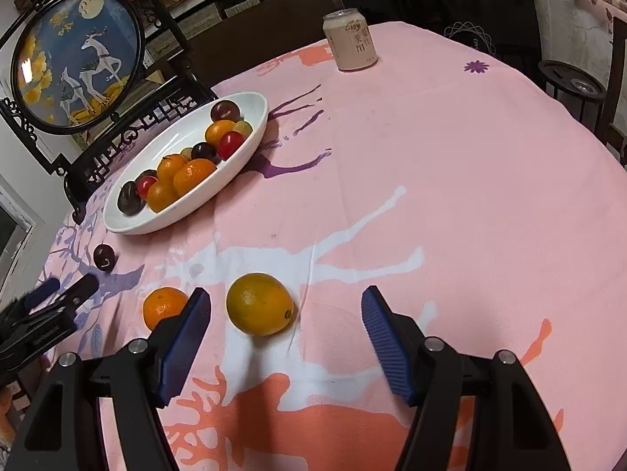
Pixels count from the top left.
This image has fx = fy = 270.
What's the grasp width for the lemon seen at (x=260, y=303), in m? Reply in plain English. The real-world width of the lemon seen at (x=260, y=303) is close to 0.036 metres.
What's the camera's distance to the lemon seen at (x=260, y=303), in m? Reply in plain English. The lemon seen at (x=260, y=303) appears at a camera distance of 0.137 metres.
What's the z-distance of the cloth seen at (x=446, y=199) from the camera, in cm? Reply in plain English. The camera is separated from the cloth seen at (x=446, y=199) by 15.5 centimetres.
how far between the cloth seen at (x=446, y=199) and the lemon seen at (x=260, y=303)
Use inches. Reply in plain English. A string stretched from the cloth seen at (x=446, y=199) to the lemon seen at (x=260, y=303) would measure 5.2 inches.
